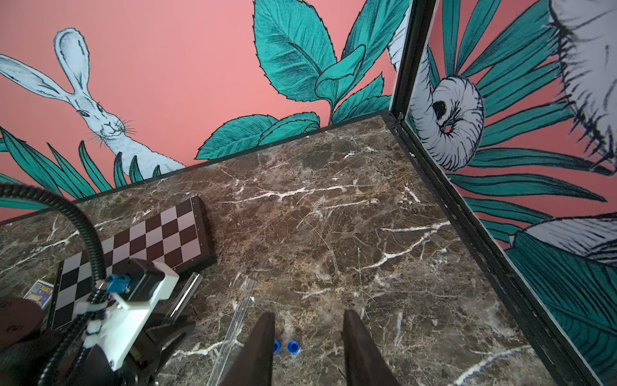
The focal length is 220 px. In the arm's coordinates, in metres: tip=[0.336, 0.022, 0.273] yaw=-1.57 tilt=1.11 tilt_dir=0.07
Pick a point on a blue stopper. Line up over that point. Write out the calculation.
Blue stopper: at (292, 346)
Going straight down, the gripper lands at: (332, 355)
Offset right in the image: about -0.057 m
Offset up in the image: about 0.010 m
Image right, in the arm's axes = (cos(yaw), sin(yaw)) = (cos(-1.57), sin(-1.57)) = (0.001, -1.000)
Image up, in the arm's axes = (-sin(yaw), cos(yaw)) = (1.000, 0.001)
Move = offset right * image right + offset up * image up = -0.057 * (0.001, -1.000) + 0.010 * (1.000, 0.001) = (0.010, 0.057) m
Goal = tip + move = (0.336, 0.022) + (0.010, 0.057) = (0.346, 0.079) m
Length of the move = sqrt(0.010^2 + 0.057^2) = 0.058 m
Lined up to begin with (within 0.02 m)? 0.058 >= 0.02, so no
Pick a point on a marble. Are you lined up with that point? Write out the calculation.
Marble: at (326, 217)
Going straight down, the gripper lands at: (332, 355)
Offset right in the image: about 0.003 m
Offset up in the image: about 0.207 m
Image right, in the arm's axes = (cos(yaw), sin(yaw)) = (cos(-1.57), sin(-1.57)) = (0.001, -1.000)
Image up, in the arm's axes = (-sin(yaw), cos(yaw)) = (1.000, 0.001)
Move = offset right * image right + offset up * image up = 0.003 * (0.001, -1.000) + 0.207 * (1.000, 0.001) = (0.207, -0.003) m
Goal = tip + move = (0.336, 0.022) + (0.207, -0.003) = (0.543, 0.019) m
Length of the move = sqrt(0.207^2 + (-0.003)^2) = 0.207 m
Lined up (within 0.02 m)? 0.207 >= 0.02, so no
